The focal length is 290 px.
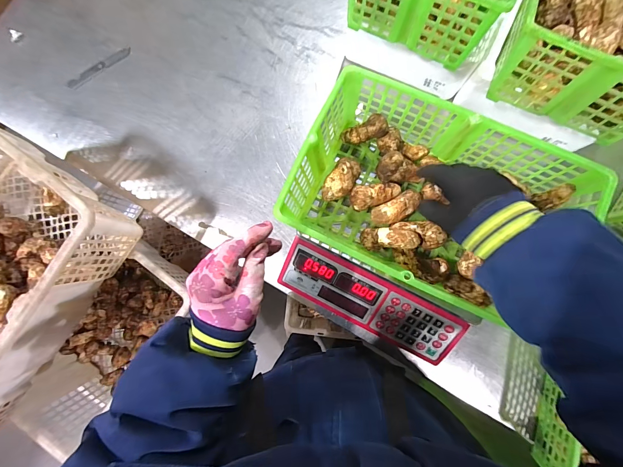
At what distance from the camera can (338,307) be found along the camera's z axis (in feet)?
1.621

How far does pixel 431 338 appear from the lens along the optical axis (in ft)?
1.527

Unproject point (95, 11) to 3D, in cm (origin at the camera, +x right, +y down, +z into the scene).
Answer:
(-45.6, -46.9, 62.1)

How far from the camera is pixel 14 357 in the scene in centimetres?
41.4

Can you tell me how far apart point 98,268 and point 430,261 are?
0.506m

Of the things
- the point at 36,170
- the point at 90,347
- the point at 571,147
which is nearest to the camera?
the point at 36,170

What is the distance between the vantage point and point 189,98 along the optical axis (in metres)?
0.584

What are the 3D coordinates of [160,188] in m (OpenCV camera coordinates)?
(-0.299, -0.090, 0.582)

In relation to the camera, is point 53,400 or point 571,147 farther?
point 53,400

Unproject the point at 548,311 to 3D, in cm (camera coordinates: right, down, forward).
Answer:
(18.7, 6.1, 23.2)

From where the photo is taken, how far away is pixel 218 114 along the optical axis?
1.887ft

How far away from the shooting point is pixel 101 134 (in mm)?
597

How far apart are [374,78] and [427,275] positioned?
0.261m

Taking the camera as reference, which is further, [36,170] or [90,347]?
[90,347]

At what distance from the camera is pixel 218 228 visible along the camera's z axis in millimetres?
561

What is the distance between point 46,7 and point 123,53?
20.3 cm

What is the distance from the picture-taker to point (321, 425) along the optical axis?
0.331m

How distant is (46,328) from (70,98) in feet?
1.531

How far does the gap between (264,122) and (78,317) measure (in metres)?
0.479

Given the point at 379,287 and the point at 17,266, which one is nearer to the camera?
the point at 379,287

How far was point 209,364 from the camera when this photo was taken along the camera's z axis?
0.263 metres

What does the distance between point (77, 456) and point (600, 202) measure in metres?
0.589

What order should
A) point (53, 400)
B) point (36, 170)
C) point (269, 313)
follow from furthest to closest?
point (269, 313), point (53, 400), point (36, 170)
